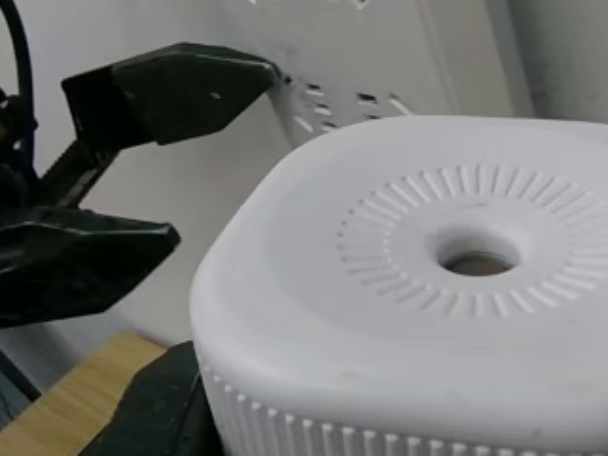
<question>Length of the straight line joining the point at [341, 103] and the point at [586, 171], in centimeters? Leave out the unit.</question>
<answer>13.4</answer>
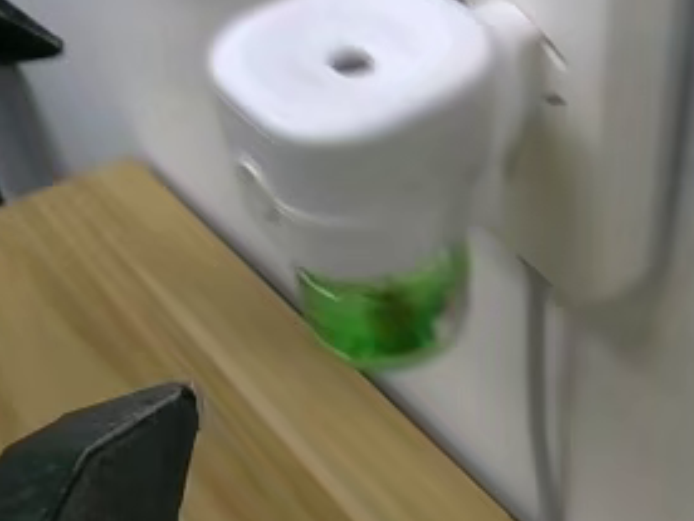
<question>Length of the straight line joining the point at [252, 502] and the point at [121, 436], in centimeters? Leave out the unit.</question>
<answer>35.2</answer>
